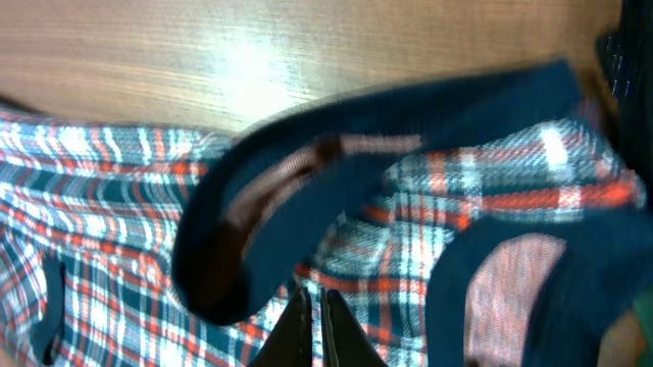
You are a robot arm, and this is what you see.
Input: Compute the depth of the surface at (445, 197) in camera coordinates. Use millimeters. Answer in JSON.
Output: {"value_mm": 150}
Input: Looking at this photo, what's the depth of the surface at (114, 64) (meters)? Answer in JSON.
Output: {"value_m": 0.244}
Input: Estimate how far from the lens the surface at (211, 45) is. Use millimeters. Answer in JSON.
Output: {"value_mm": 205}
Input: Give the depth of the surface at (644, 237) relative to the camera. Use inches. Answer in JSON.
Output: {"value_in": 4.8}
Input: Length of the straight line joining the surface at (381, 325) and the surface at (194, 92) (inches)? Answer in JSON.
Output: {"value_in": 7.1}
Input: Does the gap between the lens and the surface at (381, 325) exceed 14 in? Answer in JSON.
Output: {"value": false}
